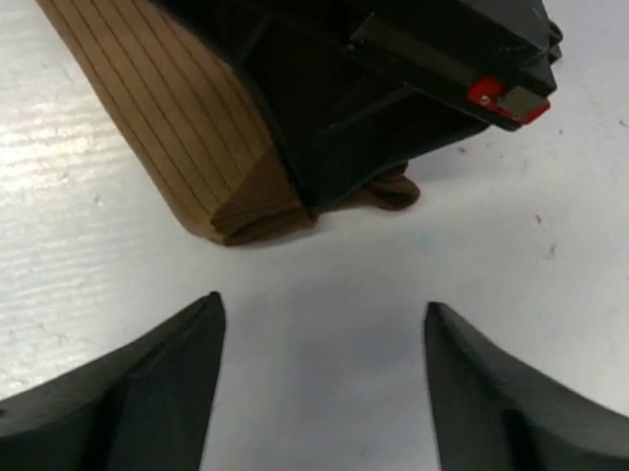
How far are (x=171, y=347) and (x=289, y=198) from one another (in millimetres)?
86

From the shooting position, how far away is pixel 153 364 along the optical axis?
0.326 ft

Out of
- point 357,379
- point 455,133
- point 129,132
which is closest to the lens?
point 455,133

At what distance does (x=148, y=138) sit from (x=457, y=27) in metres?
0.12

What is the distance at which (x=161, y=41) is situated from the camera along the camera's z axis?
19.1cm

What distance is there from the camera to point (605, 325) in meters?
0.24

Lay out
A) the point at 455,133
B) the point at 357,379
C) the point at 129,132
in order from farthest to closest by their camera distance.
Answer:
the point at 357,379
the point at 129,132
the point at 455,133

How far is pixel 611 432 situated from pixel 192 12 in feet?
0.34

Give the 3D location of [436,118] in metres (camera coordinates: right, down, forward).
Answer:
(0.032, -0.031, 0.154)

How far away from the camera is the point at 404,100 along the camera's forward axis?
15.5cm

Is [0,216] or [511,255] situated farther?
[511,255]

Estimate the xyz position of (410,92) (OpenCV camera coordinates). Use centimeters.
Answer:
(2.3, -3.4, 14.1)

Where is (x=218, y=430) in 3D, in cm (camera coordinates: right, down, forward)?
(-3.4, 6.9, 20.9)

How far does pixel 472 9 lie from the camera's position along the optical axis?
0.10 m

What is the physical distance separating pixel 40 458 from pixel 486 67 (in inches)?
3.91

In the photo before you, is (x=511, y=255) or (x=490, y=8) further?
(x=511, y=255)

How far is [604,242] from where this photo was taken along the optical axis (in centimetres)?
23.8

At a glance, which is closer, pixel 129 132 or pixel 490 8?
pixel 490 8

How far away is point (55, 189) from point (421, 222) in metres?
0.13

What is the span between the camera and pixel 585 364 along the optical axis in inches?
9.38

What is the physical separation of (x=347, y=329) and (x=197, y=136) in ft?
0.28

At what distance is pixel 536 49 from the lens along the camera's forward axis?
112 mm

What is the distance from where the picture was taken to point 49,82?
0.20 metres
